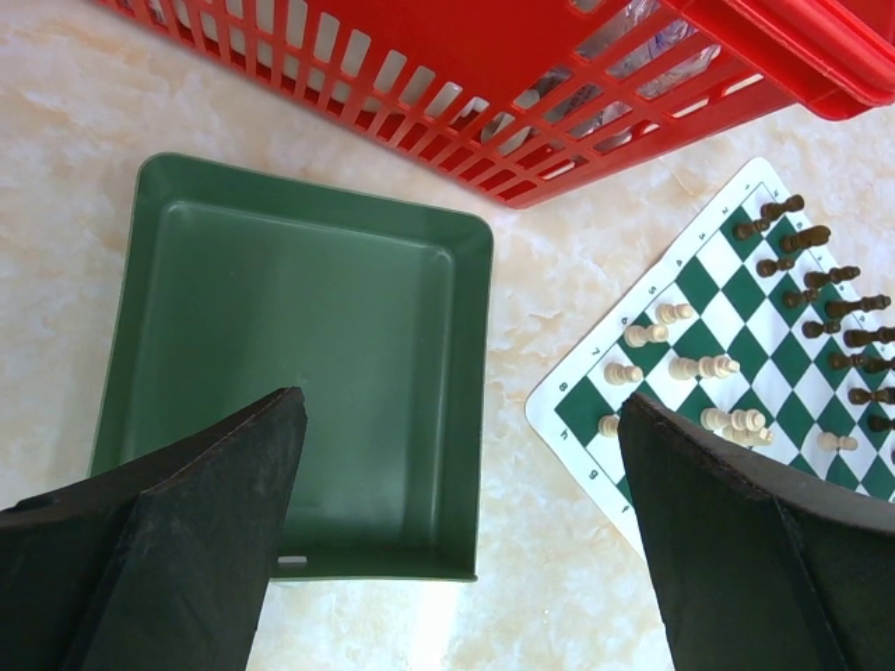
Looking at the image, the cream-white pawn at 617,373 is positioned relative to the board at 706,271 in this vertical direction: down.
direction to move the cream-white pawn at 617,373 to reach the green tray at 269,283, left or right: left
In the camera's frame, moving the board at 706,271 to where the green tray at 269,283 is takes 316 millimeters to the left, 21 millimeters down and 122 millimeters back.
